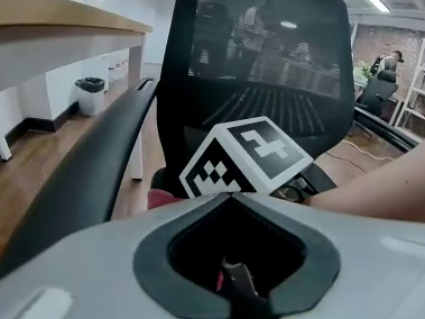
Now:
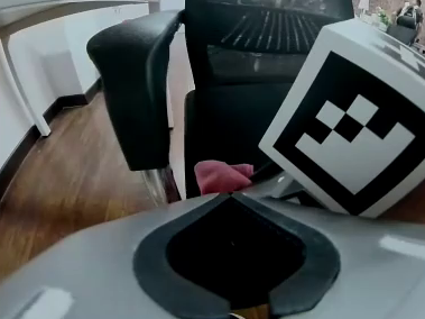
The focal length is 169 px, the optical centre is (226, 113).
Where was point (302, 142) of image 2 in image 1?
moved
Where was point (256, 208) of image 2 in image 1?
on the gripper
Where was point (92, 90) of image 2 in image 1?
[62, 117]
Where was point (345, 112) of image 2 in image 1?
moved
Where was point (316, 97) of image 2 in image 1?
moved
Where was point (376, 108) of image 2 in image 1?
moved
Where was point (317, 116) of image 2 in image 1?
moved
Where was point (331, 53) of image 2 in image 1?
moved
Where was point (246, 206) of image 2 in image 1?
on the gripper
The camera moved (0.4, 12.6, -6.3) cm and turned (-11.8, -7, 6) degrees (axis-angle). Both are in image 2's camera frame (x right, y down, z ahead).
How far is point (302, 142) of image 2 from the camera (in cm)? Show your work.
Same point in image 1: it moved, so can't triangulate
Depth by eye: about 7.0 cm
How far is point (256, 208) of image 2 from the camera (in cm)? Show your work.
Same point in image 1: it moves with the camera, so can't triangulate
Depth by eye: about 8.5 cm
